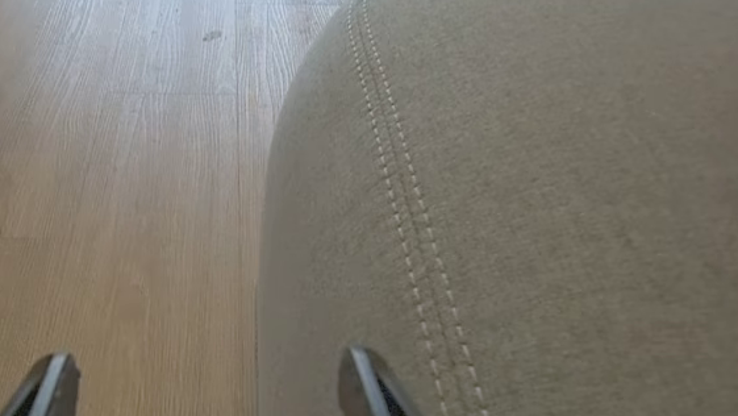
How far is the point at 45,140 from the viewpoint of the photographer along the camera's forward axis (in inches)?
29.68

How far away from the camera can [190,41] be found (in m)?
0.99

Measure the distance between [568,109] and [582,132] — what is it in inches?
0.49

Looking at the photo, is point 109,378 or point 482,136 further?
point 109,378

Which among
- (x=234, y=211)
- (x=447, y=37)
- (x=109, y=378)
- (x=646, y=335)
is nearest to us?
(x=646, y=335)

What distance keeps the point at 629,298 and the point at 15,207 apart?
2.174 ft

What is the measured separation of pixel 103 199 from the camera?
69.0 cm

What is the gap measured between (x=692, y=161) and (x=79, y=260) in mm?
562

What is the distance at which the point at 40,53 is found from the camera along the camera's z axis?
914 millimetres

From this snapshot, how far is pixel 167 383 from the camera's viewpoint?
528mm

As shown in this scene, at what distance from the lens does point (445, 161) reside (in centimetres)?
22.2

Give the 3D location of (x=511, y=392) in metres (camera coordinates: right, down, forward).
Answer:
(0.031, 0.042, 0.157)

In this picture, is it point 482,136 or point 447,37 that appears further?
point 447,37

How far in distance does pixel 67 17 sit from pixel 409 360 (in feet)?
3.38

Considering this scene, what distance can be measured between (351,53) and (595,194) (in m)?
0.14

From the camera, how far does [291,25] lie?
105.8 cm

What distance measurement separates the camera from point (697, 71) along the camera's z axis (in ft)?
0.78

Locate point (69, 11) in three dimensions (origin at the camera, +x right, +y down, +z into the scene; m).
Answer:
(-0.491, -0.332, 1.023)

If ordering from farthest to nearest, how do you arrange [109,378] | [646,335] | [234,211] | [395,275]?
[234,211]
[109,378]
[395,275]
[646,335]

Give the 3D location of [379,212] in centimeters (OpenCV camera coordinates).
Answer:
(0.3, 0.2, 22.3)

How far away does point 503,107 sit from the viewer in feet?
0.76

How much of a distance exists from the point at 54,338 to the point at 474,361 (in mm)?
486

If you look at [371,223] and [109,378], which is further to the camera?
[109,378]
